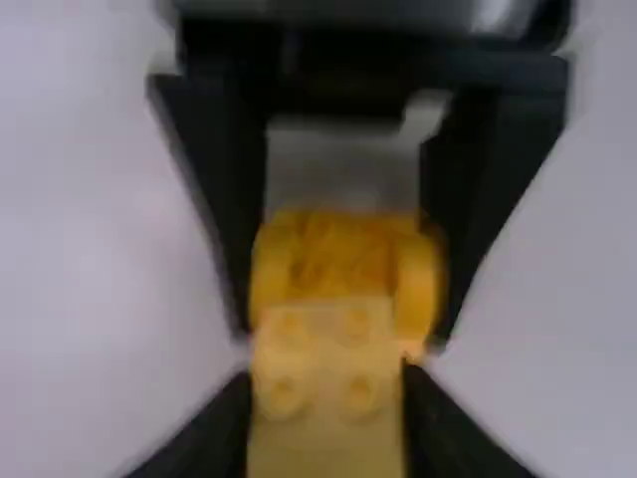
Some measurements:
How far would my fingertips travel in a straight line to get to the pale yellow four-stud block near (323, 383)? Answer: roughly 1.0 centimeters
